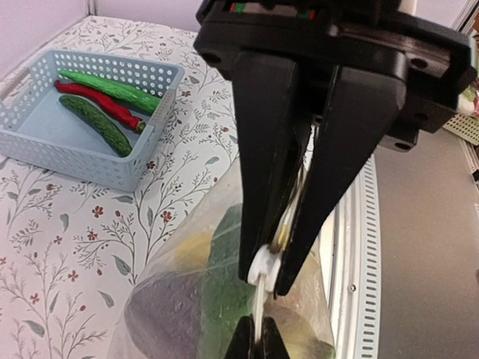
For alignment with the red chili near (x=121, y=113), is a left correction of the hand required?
yes

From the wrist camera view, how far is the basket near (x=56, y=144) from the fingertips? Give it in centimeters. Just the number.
32.2

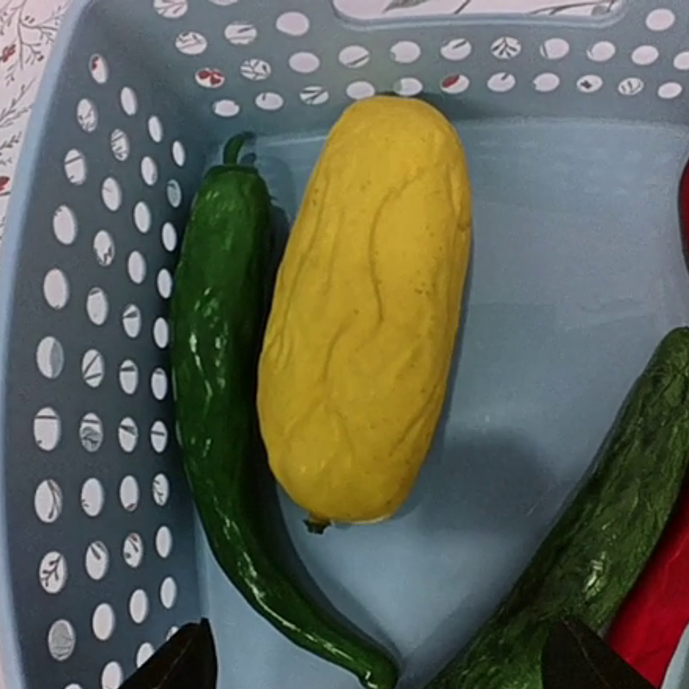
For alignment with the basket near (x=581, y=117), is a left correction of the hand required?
no

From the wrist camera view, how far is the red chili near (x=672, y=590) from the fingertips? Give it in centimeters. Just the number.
8.8

